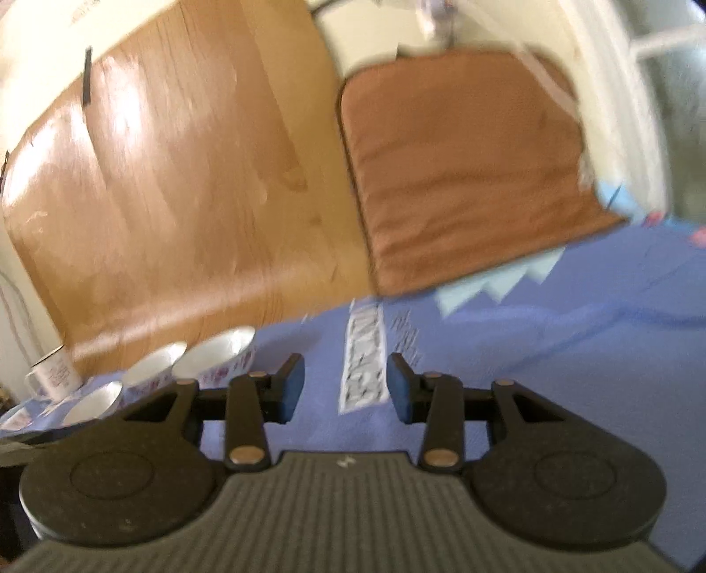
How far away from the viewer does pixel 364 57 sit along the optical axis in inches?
14.94

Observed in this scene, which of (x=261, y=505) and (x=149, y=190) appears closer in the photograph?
(x=261, y=505)

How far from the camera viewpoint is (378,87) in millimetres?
378

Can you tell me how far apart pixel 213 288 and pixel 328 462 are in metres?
0.485

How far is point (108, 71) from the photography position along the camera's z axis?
14.54 inches

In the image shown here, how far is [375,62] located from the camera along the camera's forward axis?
0.375 metres

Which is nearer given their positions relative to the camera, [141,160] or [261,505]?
[261,505]

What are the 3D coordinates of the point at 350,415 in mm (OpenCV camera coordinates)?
(5, 89, 203)

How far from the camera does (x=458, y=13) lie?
0.308m

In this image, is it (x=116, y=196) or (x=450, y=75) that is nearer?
(x=450, y=75)

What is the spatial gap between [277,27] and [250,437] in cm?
49.8

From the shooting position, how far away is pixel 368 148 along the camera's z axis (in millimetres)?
408

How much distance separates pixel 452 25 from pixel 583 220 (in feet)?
1.066

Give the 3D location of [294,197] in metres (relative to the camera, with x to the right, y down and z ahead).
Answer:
(-0.069, -0.117, 0.448)

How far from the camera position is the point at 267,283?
1.589ft

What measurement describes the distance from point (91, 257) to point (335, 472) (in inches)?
25.58

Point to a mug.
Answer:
(55, 370)

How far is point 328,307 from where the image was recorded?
0.454 m
